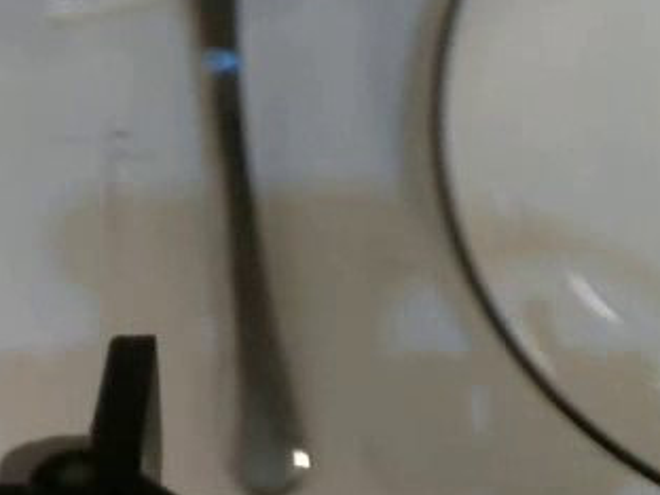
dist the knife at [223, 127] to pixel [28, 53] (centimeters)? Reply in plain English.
From the knife at [223, 127] to pixel [28, 53] it is 5.8 centimeters.
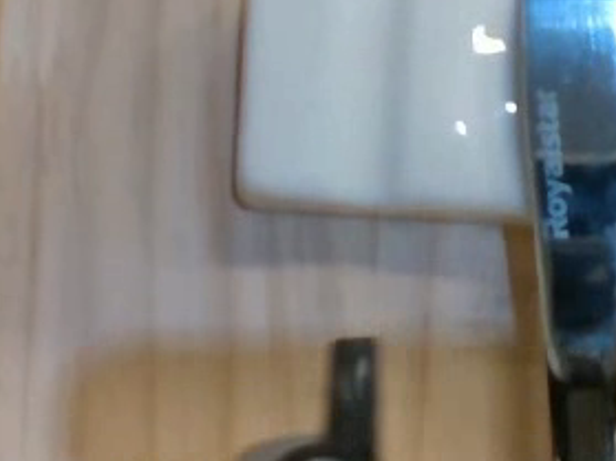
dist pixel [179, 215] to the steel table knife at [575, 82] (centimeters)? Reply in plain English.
From pixel [179, 215] to the steel table knife at [575, 82] it is 7.5 centimeters.
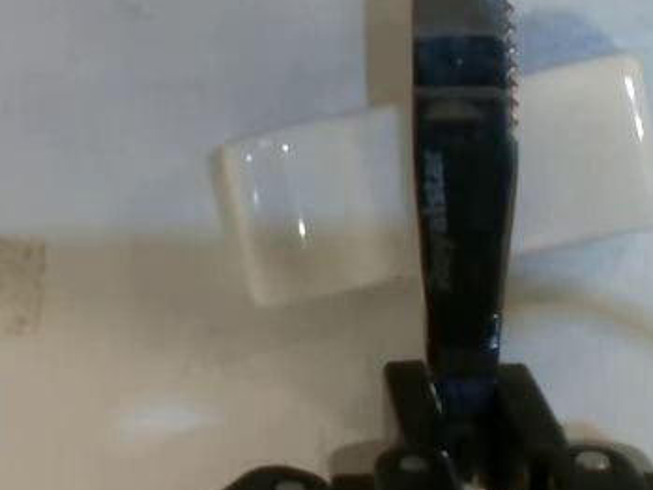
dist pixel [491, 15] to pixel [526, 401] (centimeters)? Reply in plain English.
From pixel [491, 15] to pixel [526, 401] it is 5.6 centimeters.
